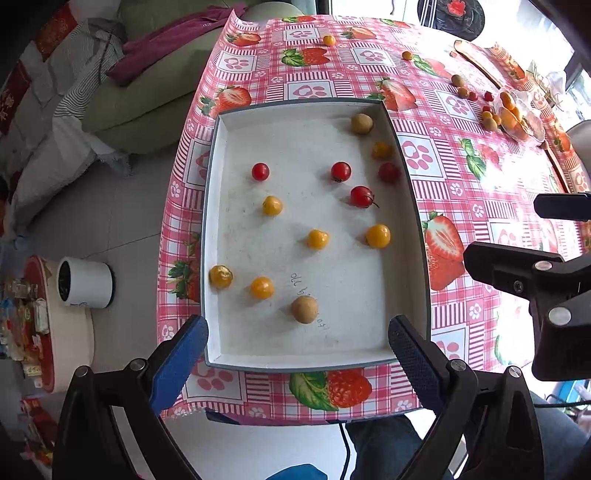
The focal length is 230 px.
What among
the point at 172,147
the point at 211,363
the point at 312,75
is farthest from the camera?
the point at 172,147

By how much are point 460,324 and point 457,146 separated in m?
0.243

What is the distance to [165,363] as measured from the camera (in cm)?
6.7

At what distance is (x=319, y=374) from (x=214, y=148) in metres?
0.274

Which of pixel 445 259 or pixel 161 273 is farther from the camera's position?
pixel 445 259

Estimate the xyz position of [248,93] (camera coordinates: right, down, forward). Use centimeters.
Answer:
(-7.8, -25.2, 29.2)

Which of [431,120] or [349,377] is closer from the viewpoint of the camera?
[349,377]

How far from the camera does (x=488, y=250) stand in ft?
0.244

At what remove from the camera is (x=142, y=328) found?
0.814 m

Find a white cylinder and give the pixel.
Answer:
[85, 282]

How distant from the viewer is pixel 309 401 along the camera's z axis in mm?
202

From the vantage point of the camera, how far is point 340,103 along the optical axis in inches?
9.39

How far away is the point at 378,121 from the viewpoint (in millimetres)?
248

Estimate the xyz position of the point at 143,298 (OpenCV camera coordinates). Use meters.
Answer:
(-0.693, 0.209, 0.840)

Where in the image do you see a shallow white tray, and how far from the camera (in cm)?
[218, 229], 24.4 cm

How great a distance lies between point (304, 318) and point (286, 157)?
182 millimetres

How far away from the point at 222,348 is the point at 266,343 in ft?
0.166

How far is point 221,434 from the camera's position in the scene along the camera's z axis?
690mm

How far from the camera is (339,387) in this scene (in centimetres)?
20.3
